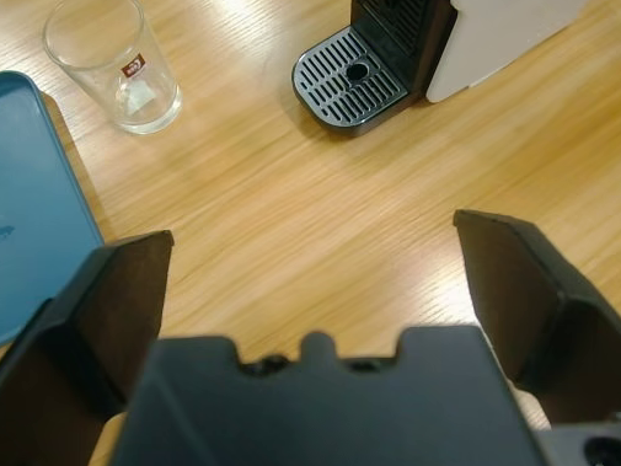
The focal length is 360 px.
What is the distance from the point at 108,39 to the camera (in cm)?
30.6

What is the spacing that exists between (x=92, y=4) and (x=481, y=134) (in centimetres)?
32.3

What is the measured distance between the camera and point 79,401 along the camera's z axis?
7.2cm

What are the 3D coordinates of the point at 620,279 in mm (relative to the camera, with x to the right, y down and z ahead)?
(246, 37, 286)

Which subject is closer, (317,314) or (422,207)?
(317,314)

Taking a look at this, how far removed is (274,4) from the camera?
0.373m

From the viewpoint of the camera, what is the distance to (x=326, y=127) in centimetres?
31.3

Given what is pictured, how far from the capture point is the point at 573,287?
0.074 meters

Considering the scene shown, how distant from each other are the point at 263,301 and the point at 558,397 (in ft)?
0.751

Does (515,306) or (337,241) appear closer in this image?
(515,306)

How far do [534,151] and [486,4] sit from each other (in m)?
0.137

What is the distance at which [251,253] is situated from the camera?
0.981 ft

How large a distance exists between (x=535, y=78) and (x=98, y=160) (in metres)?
0.400

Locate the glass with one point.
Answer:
(114,57)

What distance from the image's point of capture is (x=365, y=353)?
27.3cm

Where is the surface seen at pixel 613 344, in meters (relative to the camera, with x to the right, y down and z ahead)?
(0.056, 0.021, 0.066)

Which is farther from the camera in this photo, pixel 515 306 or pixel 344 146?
pixel 344 146

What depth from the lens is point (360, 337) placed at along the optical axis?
0.278 metres
